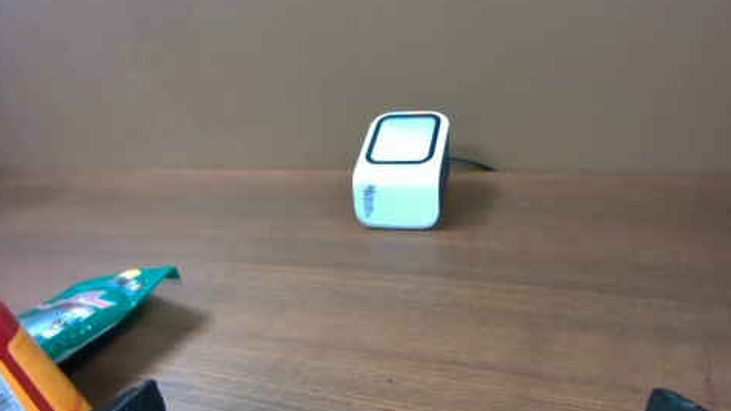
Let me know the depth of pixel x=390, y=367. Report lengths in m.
roughly 0.343 meters
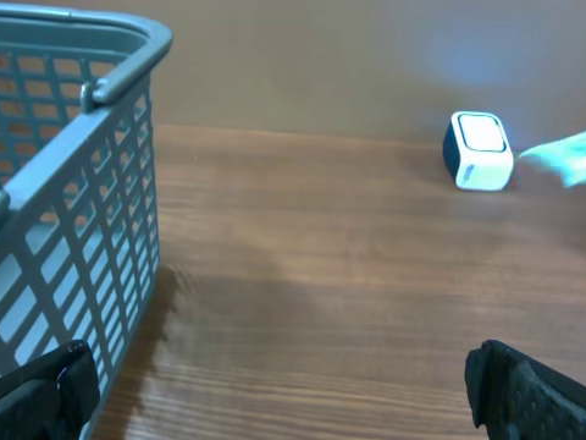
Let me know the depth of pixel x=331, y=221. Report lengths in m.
roughly 0.580 meters
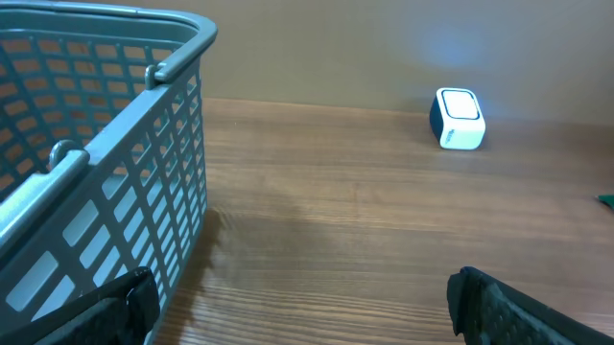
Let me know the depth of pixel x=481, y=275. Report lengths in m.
roughly 0.086 meters
